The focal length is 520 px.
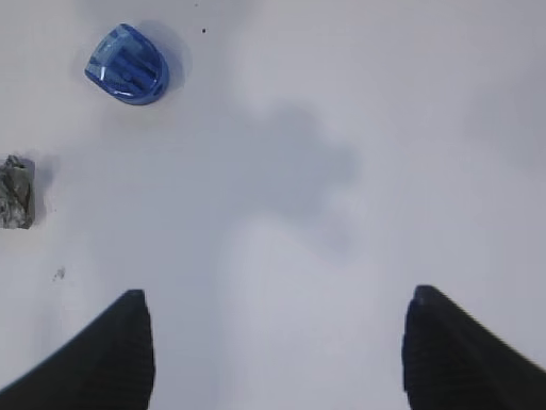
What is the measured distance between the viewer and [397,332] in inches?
11.47

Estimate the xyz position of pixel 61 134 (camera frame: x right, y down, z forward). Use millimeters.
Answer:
(-119, -40, 296)

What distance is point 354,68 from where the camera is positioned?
0.293 metres

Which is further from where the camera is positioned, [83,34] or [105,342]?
[83,34]

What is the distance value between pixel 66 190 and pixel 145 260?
0.059 meters

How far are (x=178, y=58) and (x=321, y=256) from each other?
0.453ft

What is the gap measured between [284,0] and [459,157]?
13.2cm

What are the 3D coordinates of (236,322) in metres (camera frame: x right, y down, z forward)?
(-0.020, 0.065, 0.293)

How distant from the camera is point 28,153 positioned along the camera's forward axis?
296 mm

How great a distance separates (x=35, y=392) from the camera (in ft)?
0.257

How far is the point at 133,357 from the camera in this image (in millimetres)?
105

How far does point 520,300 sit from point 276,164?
0.155 metres

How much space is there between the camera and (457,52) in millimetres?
291

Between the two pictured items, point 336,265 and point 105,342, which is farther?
point 336,265

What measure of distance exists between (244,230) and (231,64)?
9.4 centimetres

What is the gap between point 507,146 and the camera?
290 mm

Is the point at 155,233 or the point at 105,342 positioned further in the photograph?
the point at 155,233

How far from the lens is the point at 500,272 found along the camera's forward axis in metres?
0.290

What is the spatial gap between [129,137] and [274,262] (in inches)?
4.23

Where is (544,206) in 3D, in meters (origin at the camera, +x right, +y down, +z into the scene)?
(0.151, 0.001, 0.290)

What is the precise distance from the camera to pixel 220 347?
0.293 metres
